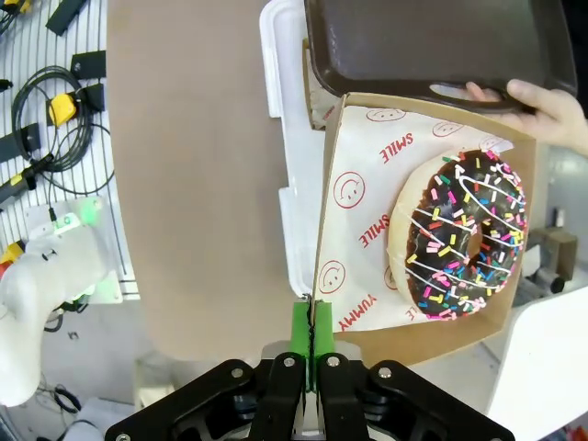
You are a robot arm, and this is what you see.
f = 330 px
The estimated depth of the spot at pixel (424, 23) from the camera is 277 millimetres.
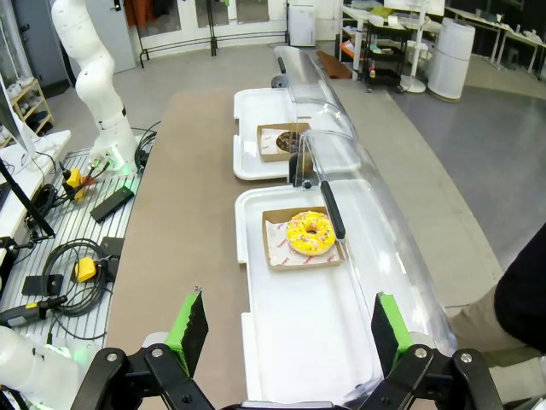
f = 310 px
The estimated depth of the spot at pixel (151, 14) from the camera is 3473 millimetres.
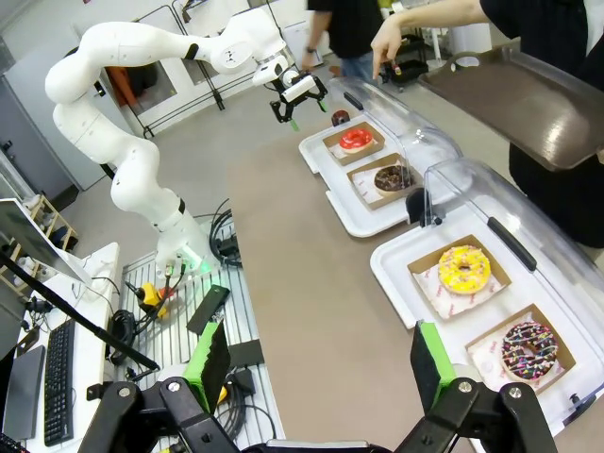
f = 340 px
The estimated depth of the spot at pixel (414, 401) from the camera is 457 millimetres.
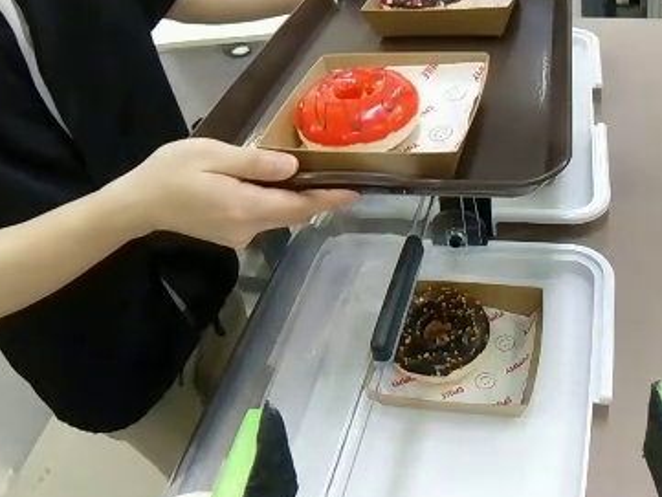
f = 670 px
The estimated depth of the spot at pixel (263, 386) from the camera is 584 millimetres.
